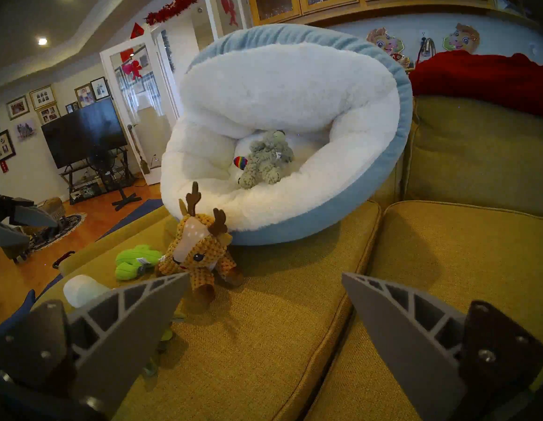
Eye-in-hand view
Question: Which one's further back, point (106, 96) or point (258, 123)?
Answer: point (106, 96)

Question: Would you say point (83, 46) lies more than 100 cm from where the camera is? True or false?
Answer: true

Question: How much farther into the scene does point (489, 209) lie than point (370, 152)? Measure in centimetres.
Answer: 8.5 cm

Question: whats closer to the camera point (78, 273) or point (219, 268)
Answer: point (219, 268)

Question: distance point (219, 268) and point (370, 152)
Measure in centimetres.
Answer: 26.5 cm

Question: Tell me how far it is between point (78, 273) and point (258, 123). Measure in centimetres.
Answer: 52.0 cm

